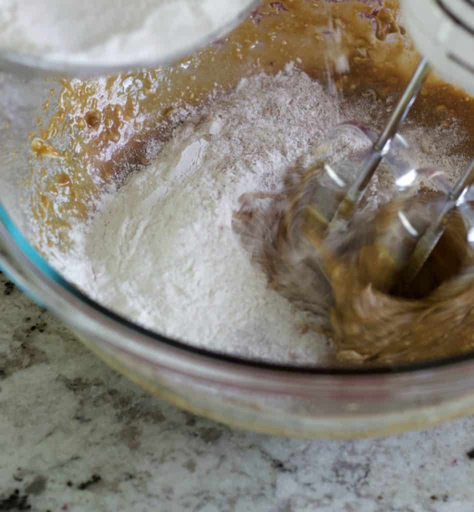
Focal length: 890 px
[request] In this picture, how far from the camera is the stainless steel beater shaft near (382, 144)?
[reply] About 43.2 cm.
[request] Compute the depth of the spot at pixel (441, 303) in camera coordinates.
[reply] About 41.9 cm.
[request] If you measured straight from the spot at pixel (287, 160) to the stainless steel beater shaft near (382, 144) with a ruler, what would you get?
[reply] About 8.5 cm.
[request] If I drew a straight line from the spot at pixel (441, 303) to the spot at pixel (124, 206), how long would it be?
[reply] About 17.3 cm.
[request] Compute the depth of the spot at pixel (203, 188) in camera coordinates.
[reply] About 46.9 cm.
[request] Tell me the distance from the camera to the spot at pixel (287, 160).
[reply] About 50.6 cm.
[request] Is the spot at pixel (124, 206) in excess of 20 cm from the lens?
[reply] Yes.
